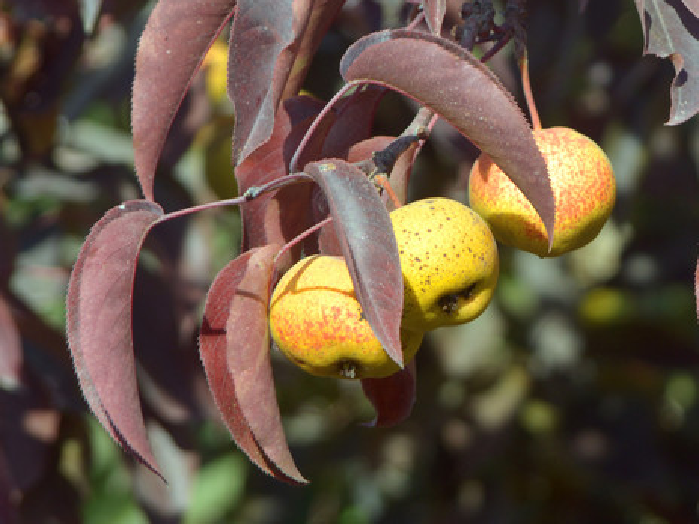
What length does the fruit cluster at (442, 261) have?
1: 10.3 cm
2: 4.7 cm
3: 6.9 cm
1
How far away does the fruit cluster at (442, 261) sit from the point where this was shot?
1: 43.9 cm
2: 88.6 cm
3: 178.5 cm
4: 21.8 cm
1
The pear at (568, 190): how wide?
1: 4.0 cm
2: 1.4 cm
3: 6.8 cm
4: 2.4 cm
1
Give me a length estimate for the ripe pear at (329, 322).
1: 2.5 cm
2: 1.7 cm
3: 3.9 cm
3
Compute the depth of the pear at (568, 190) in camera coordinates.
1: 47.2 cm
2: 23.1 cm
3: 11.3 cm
1
